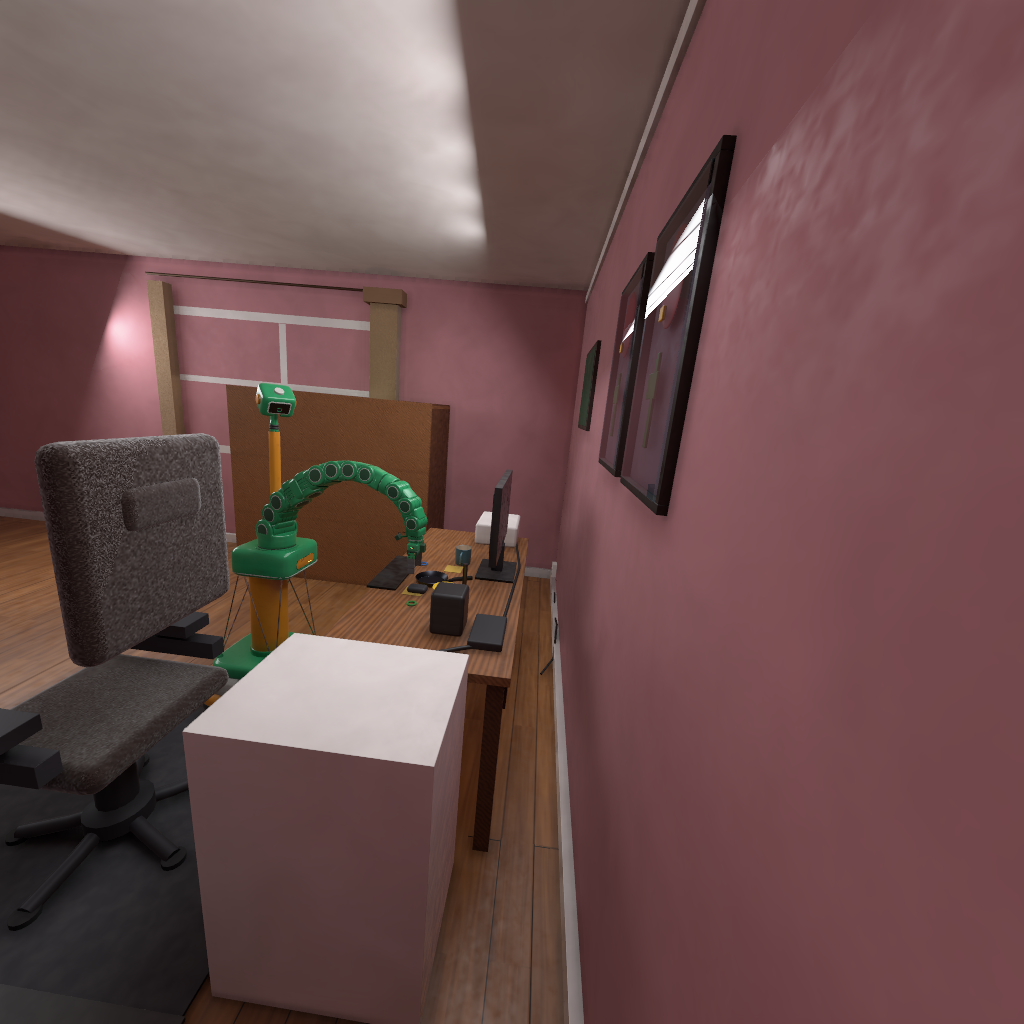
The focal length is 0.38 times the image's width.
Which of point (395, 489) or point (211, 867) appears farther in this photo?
point (395, 489)

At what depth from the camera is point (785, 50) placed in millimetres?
568

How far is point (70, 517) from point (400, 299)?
326.1cm

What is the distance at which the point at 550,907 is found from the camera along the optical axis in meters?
1.431

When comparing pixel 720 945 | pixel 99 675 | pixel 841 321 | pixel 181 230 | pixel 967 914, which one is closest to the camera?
pixel 967 914

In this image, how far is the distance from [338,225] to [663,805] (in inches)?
135.27

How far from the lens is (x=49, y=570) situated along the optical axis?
3.468m

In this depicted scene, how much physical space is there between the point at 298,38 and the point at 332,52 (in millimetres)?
98

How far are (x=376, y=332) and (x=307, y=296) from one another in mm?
753

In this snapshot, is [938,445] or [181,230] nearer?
[938,445]

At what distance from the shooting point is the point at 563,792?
1768 mm

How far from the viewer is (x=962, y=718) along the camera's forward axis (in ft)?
0.837

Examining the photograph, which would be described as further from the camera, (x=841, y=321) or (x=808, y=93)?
(x=808, y=93)

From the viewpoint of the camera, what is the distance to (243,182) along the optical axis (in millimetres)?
2292

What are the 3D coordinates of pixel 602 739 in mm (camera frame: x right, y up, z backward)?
(268, -673, -1241)

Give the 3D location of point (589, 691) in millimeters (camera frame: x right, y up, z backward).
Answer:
(285, -660, -1543)

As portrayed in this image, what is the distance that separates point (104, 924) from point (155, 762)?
2.138ft

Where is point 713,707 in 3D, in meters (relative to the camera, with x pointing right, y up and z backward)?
(0.276, -0.267, -0.574)

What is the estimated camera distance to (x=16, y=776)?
3.606 feet

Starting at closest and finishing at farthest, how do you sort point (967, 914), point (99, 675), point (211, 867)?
point (967, 914) < point (211, 867) < point (99, 675)

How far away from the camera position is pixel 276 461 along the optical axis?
7.003ft

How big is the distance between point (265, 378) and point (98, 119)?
2335mm

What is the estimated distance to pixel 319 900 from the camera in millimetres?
1036
